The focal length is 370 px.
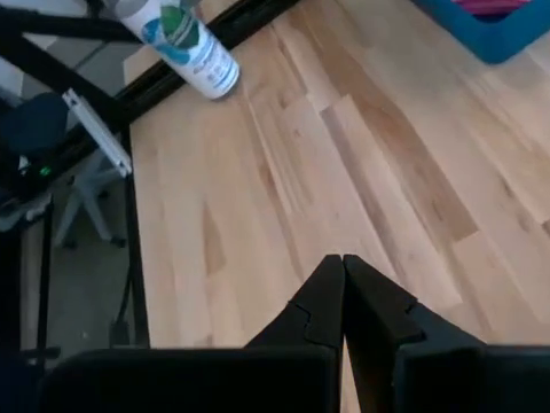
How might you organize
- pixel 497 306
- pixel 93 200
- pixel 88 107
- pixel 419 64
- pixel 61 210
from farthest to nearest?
pixel 61 210 → pixel 93 200 → pixel 88 107 → pixel 419 64 → pixel 497 306

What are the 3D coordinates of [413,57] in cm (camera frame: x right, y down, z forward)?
(16.7, -17.9, 43.4)

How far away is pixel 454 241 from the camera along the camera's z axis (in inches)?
13.19

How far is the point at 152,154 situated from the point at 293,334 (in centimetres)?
61.2

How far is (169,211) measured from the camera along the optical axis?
558 mm

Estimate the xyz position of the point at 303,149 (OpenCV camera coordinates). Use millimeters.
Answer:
(37, -72, 471)

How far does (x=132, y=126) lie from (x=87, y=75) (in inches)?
4.15

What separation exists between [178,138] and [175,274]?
227mm

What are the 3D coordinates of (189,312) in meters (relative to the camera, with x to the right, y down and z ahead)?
(-0.104, 0.131, 0.470)

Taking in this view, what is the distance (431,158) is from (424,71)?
0.380 feet

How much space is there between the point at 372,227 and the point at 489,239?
11.2 centimetres

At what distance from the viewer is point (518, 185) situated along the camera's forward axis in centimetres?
32.2

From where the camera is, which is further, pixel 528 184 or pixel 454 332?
pixel 528 184

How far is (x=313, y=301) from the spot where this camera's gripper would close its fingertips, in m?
0.035

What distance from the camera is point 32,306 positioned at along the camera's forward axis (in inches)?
87.26

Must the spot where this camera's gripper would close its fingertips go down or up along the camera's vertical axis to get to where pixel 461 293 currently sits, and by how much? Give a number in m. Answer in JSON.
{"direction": "down", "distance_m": 0.058}

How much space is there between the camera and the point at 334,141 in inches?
17.74

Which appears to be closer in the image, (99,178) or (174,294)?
(174,294)

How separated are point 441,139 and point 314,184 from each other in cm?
15.0

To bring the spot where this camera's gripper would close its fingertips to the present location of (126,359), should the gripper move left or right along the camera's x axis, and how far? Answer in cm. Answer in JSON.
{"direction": "left", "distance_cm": 3.5}

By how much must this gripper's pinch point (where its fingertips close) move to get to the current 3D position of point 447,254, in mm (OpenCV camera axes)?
(141, 26, 227)

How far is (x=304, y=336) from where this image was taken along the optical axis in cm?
6.1

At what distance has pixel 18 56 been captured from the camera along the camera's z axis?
21.99 inches

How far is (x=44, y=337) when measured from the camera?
2.060 m

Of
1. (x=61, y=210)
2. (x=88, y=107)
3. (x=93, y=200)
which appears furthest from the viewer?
(x=61, y=210)

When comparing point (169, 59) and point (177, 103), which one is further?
point (177, 103)

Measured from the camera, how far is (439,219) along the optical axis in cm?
35.0
